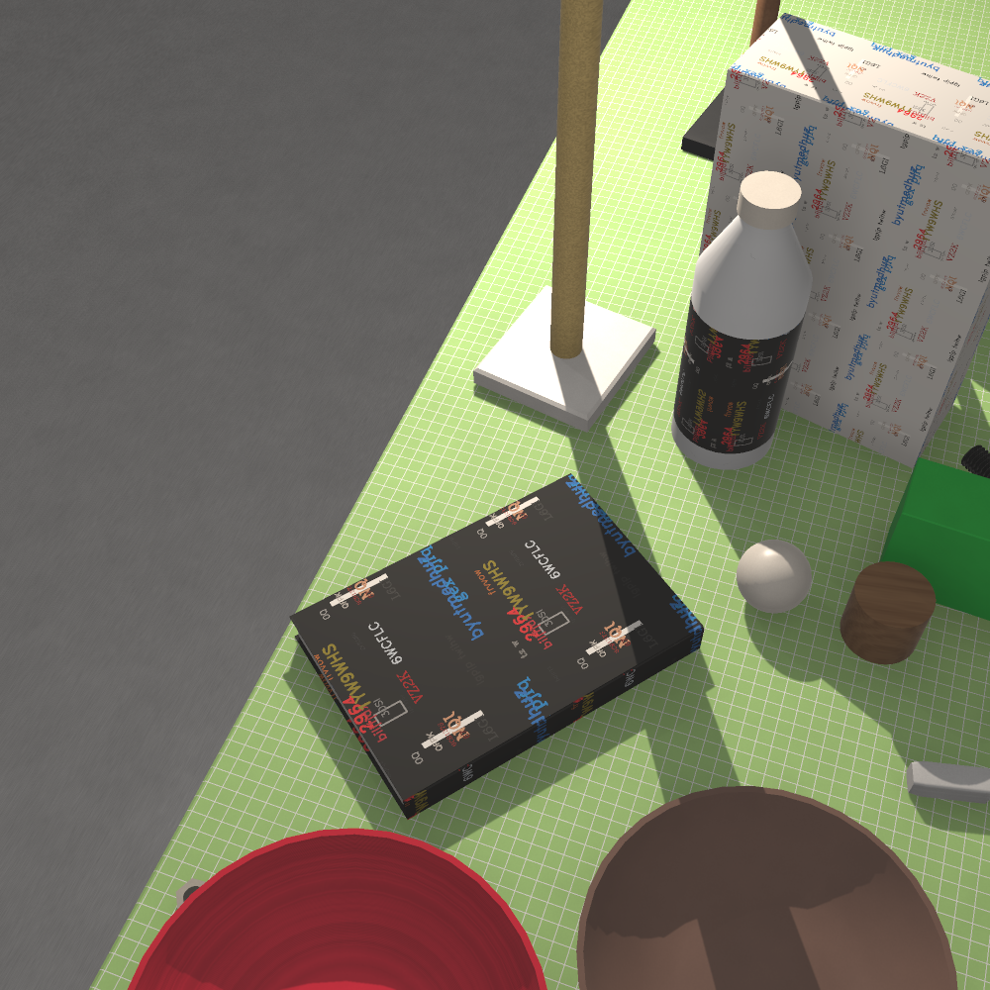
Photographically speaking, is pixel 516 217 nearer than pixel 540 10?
Yes

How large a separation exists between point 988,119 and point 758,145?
0.112 m

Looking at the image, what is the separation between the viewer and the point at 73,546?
5.224ft

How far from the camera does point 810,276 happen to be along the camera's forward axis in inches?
25.32

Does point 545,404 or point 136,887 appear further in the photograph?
point 136,887

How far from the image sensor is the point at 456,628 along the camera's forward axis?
0.641 m

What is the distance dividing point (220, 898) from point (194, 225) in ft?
5.304

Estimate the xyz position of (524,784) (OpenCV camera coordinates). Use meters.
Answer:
(0.015, 0.145, 0.608)

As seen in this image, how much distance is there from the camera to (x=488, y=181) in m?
2.049

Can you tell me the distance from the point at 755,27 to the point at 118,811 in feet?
3.429

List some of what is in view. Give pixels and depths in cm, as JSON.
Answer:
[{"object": "box", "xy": [868, 222], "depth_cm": 63.0}, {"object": "ball", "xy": [773, 576], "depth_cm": 64.0}]

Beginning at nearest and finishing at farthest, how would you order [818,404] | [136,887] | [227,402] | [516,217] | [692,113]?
1. [818,404]
2. [516,217]
3. [692,113]
4. [136,887]
5. [227,402]

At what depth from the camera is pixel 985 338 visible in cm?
79.7

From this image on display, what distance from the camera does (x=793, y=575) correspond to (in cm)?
64.1

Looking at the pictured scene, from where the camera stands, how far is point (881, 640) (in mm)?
631

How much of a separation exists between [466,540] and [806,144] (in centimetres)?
27.4

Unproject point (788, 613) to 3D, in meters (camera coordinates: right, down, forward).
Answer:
(0.161, 0.065, 0.668)

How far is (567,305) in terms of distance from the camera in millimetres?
733
